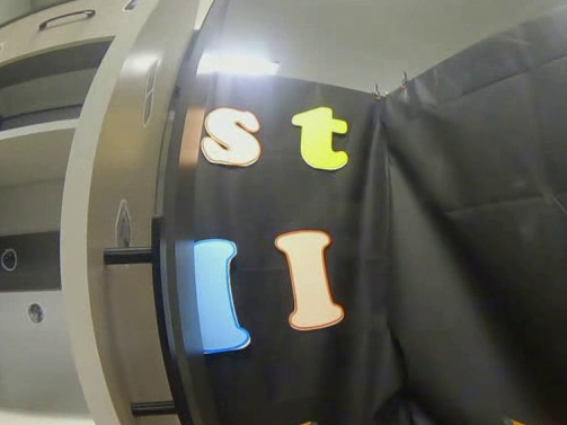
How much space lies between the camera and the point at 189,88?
43.7cm

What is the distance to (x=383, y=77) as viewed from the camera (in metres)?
1.45

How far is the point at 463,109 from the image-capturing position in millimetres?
881

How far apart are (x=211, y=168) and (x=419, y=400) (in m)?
0.97

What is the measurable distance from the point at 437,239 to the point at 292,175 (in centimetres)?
49.5

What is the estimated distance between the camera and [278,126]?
3.828 feet

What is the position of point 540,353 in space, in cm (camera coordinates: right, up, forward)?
(51.9, -32.7, 54.3)

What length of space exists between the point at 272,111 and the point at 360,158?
1.188ft

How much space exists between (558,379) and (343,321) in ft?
2.07

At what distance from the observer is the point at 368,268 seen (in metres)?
1.08

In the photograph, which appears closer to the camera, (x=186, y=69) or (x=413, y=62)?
(x=186, y=69)

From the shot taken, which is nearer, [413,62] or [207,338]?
[207,338]

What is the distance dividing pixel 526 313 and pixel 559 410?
265 millimetres

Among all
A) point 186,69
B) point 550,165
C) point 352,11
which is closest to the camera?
point 186,69

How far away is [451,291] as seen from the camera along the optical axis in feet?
2.67

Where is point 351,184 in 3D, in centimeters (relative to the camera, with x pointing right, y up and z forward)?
(22.1, 10.8, 118.3)

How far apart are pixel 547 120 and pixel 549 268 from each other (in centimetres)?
38.8

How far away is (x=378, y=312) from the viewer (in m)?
1.02

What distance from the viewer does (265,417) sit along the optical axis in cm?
81.5

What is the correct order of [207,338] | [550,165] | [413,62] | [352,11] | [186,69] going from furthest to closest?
[352,11] > [413,62] > [207,338] > [550,165] > [186,69]

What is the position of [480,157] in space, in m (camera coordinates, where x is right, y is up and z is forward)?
(0.478, 0.176, 0.794)

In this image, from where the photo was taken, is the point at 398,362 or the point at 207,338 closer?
the point at 207,338

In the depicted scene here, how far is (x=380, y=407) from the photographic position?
888 millimetres
